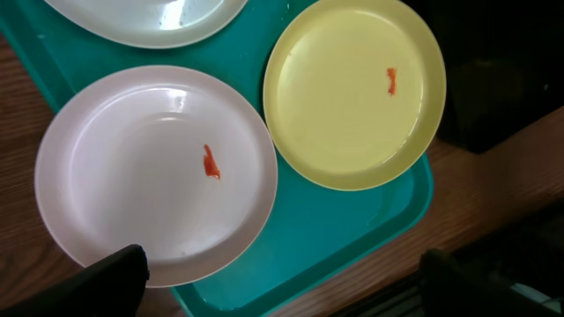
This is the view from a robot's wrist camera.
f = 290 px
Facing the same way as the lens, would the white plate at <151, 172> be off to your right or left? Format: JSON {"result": "left"}
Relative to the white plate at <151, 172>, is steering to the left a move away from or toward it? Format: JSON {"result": "toward"}
